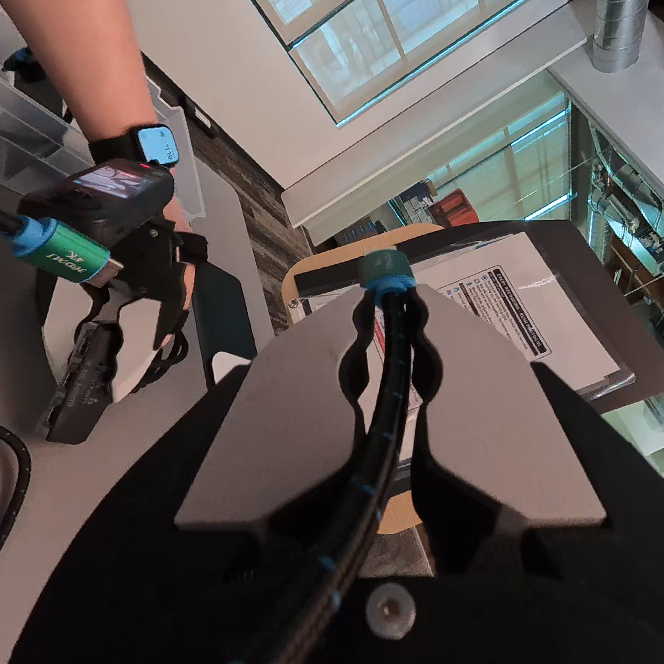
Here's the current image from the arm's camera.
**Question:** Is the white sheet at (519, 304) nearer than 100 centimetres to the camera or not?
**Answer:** yes

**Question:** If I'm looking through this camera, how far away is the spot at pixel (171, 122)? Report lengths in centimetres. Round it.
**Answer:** The camera is 61 centimetres from the spot at pixel (171, 122).

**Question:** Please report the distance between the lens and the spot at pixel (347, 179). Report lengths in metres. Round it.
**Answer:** It's roughly 3.50 metres from the lens.

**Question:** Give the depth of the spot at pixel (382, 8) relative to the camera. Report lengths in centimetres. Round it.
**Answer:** Its depth is about 278 centimetres.

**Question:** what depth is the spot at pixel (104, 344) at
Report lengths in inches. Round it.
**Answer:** Maybe 14 inches.

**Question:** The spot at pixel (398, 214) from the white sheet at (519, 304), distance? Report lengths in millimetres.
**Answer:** Estimated: 3714 millimetres.

